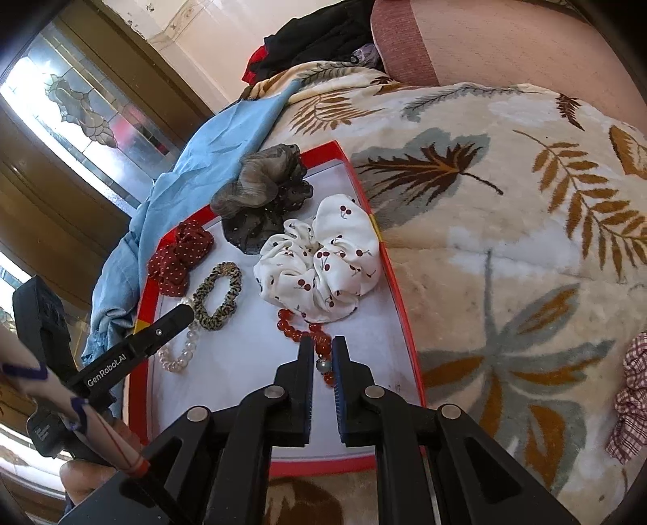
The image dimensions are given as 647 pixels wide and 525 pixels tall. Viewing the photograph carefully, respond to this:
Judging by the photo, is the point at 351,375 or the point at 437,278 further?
the point at 437,278

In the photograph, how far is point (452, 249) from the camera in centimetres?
14.5

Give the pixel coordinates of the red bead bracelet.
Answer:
(301, 329)

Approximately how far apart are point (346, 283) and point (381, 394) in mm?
65

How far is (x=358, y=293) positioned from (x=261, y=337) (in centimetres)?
7.9

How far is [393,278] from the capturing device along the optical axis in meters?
0.127

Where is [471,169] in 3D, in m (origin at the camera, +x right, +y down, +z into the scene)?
(0.128, -0.092, 0.166)

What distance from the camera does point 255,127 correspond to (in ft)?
1.213

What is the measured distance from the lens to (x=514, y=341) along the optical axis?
104 millimetres

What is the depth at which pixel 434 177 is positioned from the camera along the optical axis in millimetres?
179

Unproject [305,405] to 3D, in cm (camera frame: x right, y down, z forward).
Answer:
(-0.5, 4.2, 7.5)

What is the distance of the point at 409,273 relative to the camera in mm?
154

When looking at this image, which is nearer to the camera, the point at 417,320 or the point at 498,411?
the point at 498,411

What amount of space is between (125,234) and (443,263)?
1030 mm

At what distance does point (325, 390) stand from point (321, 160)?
0.216m

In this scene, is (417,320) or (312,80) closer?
(417,320)

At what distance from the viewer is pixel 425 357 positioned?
12.6 centimetres

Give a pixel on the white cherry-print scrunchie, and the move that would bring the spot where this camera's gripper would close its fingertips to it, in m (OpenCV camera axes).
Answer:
(319, 262), offset (-0.001, -0.045, 0.008)

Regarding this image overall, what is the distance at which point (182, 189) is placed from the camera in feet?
1.302
